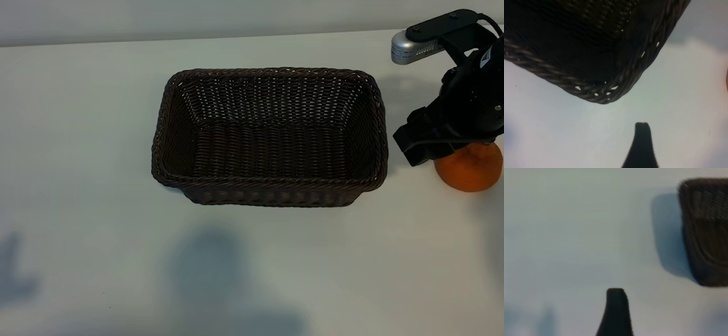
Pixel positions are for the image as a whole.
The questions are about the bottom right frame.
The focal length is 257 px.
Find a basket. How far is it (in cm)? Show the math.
Position in the image: (713, 231)
Endpoints: (708, 178), (708, 286)
Span in pixels = 286 − 178 = 108 px
Physical span ≈ 19.8 cm
Depth = focal length × physical span / span in pixels = 257 × 19.8 / 108 = 47.1 cm
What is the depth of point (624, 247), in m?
0.486
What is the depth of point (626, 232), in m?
0.508
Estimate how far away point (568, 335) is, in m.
0.393
